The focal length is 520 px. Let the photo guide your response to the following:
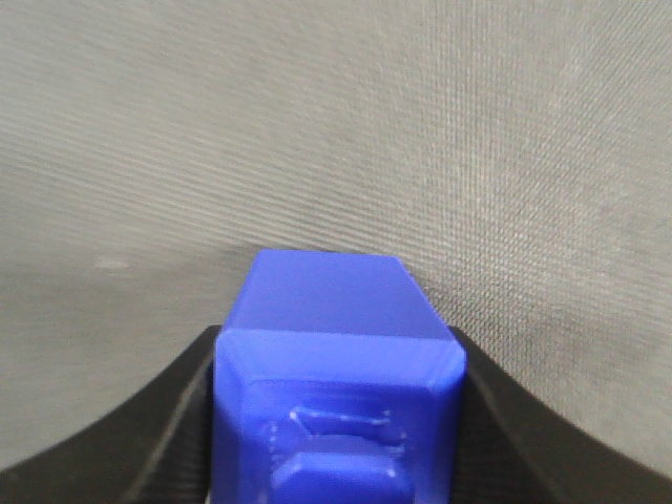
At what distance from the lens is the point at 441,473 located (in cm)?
9.2

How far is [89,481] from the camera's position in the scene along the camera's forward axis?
60 mm

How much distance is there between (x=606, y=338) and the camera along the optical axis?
189 mm

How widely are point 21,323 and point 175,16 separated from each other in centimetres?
12.4

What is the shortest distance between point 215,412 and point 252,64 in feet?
0.415

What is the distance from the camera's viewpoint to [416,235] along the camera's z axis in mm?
187

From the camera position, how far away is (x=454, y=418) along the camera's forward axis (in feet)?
0.304

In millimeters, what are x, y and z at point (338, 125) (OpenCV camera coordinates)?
(1, -38, 183)

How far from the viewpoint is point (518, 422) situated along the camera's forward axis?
76 mm

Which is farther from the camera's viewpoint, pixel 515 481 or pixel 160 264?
pixel 160 264

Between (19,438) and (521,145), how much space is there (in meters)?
0.213

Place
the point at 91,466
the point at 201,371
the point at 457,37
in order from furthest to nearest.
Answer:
the point at 457,37, the point at 201,371, the point at 91,466

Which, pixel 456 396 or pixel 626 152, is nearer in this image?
pixel 456 396

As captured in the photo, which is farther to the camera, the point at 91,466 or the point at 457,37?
the point at 457,37

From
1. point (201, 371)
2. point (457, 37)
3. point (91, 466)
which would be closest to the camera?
point (91, 466)

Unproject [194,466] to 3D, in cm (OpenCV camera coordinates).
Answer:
(-2.2, 3.7, 8.3)

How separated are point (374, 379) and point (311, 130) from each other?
114 mm

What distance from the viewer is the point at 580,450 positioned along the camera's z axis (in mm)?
70

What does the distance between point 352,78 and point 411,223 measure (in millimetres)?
55

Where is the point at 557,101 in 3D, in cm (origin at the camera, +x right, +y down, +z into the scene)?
(7.6, -4.6, 18.1)

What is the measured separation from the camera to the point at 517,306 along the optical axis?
7.43 inches

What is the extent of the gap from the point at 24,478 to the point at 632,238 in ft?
0.623

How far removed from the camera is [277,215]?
0.187m
